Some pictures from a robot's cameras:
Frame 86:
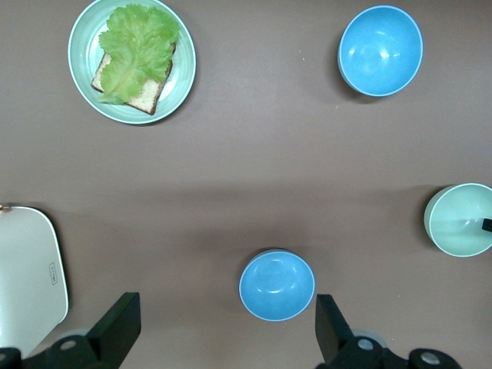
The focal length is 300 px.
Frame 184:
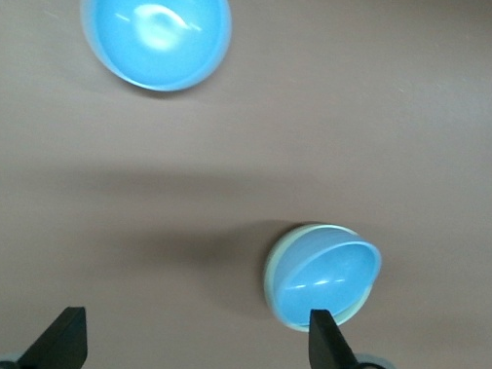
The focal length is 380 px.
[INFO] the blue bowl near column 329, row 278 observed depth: 47.7 cm.
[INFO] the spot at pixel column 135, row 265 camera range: 44.5 cm.
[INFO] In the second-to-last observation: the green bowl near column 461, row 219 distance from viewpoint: 56.6 cm.
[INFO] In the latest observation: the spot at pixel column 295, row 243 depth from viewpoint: 45.1 cm.
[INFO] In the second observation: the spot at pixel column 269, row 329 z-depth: 51.1 cm.
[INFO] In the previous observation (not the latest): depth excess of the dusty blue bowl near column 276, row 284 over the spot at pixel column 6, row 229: 13.4 cm.
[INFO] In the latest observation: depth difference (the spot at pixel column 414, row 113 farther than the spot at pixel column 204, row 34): 10.2 cm.
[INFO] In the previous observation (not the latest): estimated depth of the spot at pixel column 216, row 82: 50.2 cm.
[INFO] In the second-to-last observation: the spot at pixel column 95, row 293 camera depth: 56.7 cm.
